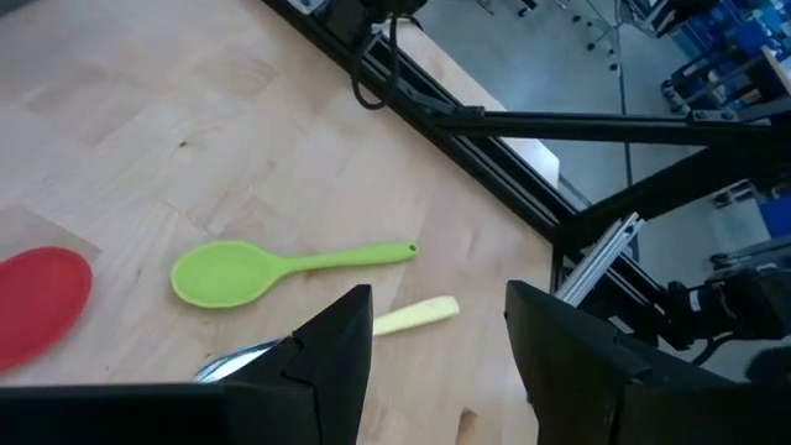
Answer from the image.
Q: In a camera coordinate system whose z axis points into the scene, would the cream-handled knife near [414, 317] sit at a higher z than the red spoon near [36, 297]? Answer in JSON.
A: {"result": "yes"}
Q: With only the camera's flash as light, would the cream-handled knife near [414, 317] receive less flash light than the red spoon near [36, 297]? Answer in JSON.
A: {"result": "yes"}
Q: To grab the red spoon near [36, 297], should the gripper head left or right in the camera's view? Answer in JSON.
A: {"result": "left"}
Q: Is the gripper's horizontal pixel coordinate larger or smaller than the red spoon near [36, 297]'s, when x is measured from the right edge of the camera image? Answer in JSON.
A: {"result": "smaller"}
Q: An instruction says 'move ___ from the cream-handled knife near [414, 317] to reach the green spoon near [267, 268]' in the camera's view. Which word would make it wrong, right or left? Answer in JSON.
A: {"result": "right"}
